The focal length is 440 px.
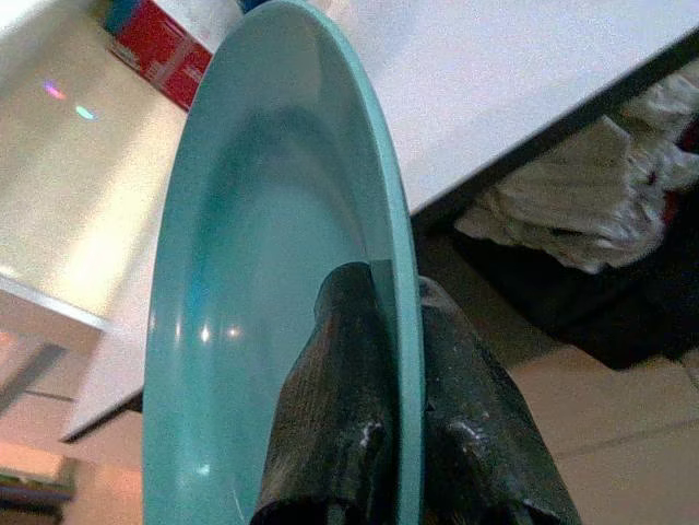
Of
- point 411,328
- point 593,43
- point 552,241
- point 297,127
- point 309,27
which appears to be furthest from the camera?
point 552,241

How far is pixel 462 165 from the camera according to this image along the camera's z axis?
21.2 centimetres

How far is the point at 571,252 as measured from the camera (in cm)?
62.6

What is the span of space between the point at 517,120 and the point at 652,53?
2.12 inches

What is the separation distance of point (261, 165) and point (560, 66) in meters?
0.14

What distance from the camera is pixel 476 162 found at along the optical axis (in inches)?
8.10

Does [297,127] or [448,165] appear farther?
[448,165]

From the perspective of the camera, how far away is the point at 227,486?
0.18 m

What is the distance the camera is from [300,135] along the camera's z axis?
0.441ft

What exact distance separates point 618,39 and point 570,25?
0.107ft

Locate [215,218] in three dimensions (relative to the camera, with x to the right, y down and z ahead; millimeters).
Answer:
(-60, -18, 201)

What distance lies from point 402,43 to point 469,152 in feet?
0.53

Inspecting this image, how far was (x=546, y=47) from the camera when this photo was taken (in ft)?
0.68

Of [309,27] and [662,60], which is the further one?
[662,60]

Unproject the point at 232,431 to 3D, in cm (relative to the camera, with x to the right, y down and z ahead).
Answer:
(-4.8, 7.2, 18.4)

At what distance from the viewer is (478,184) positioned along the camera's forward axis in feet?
0.68

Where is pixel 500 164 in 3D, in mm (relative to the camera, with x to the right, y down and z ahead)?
(69, -42, 200)

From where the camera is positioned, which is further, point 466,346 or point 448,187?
point 448,187

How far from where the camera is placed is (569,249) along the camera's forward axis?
0.62 meters

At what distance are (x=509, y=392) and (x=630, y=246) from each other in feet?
2.10

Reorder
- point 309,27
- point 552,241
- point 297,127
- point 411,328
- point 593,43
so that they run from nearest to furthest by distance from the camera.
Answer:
point 411,328 → point 309,27 → point 297,127 → point 593,43 → point 552,241

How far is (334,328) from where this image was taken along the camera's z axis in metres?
0.07

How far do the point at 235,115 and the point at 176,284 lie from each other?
0.307 feet
